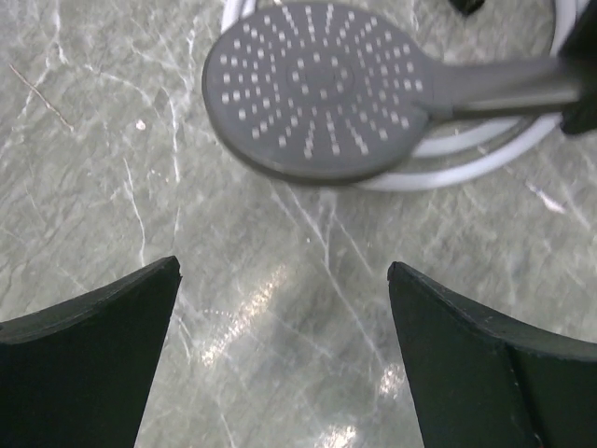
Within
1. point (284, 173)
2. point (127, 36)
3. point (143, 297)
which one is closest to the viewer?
point (143, 297)

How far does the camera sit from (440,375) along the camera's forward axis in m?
0.095

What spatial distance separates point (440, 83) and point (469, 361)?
0.489 feet

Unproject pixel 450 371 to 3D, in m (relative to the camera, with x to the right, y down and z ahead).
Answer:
(0.037, 0.036, 0.089)

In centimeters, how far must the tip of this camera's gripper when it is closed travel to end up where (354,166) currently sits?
5.5

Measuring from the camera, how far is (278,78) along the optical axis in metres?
0.179

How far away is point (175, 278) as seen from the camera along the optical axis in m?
0.147

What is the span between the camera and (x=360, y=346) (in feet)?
0.936

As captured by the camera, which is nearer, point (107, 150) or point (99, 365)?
point (99, 365)

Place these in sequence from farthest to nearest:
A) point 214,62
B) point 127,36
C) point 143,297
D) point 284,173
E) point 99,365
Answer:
point 127,36 > point 214,62 > point 284,173 > point 143,297 > point 99,365

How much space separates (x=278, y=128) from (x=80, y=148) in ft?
0.849

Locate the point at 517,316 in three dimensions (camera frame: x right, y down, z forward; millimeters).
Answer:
(171, 70, 281)

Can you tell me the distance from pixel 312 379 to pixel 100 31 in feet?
1.265

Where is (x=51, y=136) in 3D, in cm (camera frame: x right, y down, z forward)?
(-23.2, -8.5, 34.2)

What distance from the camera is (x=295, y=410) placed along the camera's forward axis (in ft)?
0.919

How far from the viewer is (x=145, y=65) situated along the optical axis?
34.9cm

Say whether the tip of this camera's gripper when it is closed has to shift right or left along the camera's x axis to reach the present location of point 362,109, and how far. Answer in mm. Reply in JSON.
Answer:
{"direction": "right", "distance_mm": 37}

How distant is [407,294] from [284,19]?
157 mm

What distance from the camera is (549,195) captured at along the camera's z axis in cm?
29.7

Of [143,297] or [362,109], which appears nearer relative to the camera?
[143,297]

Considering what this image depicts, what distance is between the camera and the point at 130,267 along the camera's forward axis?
312mm

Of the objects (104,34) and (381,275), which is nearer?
(381,275)

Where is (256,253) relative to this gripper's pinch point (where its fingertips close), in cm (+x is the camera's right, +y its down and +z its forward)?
(-2.8, 0.5, 15.7)

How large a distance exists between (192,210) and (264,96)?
6.64 inches

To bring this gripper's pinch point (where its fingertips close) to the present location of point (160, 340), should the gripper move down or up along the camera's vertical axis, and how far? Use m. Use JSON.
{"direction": "down", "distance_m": 0.024}

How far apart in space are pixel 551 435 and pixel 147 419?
30.3cm

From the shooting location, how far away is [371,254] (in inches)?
11.76
